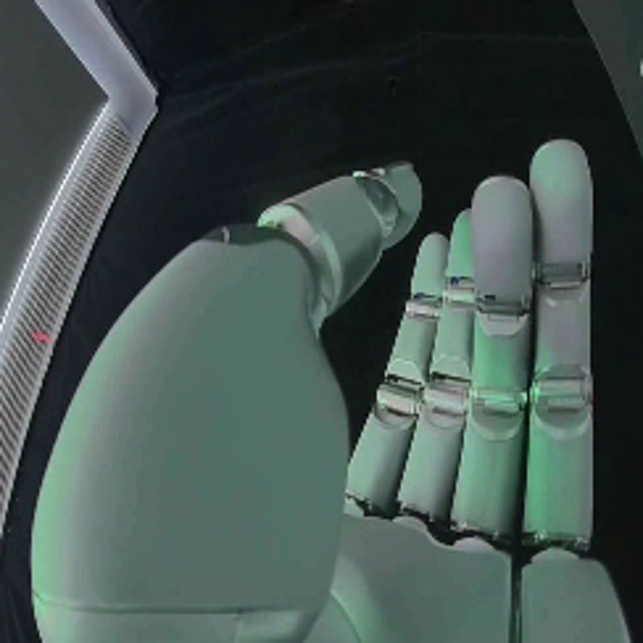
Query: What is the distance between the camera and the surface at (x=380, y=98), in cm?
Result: I'd say 96.4 centimetres.
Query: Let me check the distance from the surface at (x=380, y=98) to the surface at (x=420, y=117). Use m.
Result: Estimated: 0.146 metres.
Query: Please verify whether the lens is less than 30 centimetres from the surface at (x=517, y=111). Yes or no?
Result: No
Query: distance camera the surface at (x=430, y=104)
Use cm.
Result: The camera is 88.8 centimetres from the surface at (x=430, y=104).
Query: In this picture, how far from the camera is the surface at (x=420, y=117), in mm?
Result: 887 millimetres, roughly.
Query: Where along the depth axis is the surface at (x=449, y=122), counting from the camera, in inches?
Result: Its depth is about 33.4 inches.
